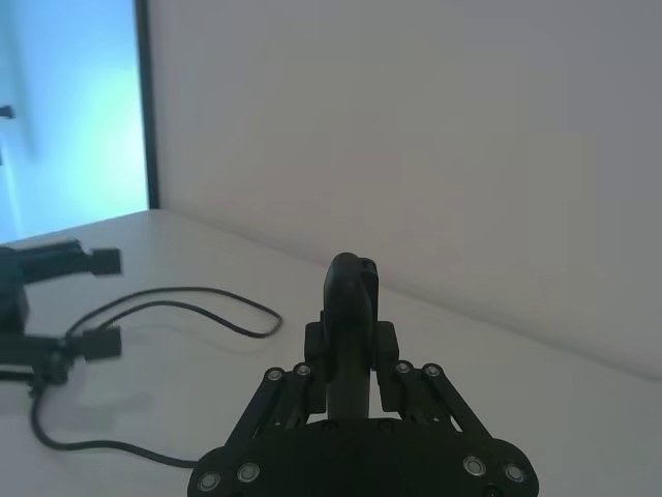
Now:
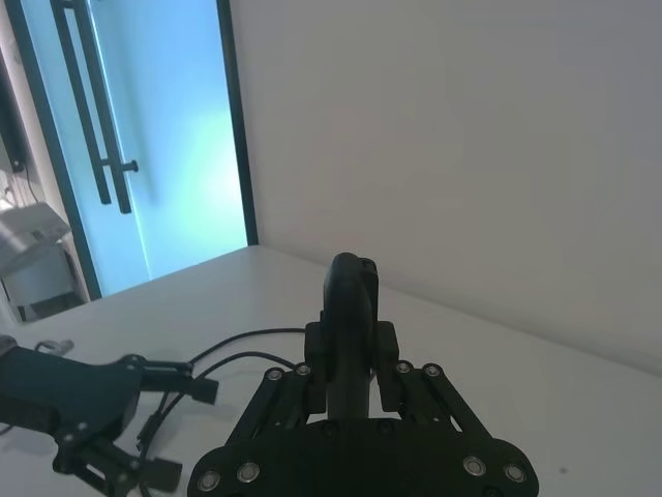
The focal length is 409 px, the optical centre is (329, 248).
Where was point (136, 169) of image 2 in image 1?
[10, 116]
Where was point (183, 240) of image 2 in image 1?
[69, 202]
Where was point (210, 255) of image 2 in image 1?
[102, 219]
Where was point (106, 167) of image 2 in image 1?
out of view
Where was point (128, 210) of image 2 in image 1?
out of view
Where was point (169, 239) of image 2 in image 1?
[51, 200]
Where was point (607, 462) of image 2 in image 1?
hidden
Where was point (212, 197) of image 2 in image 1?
[108, 156]
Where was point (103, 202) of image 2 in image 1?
out of view
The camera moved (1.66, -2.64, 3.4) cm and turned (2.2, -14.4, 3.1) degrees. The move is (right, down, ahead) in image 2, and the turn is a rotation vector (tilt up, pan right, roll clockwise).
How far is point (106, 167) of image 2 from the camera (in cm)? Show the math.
In image 1: out of view, so can't triangulate
Estimated depth ≈ 129.0 cm
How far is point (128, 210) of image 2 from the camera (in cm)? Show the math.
In image 1: out of view, so can't triangulate
Estimated depth ≈ 127.7 cm
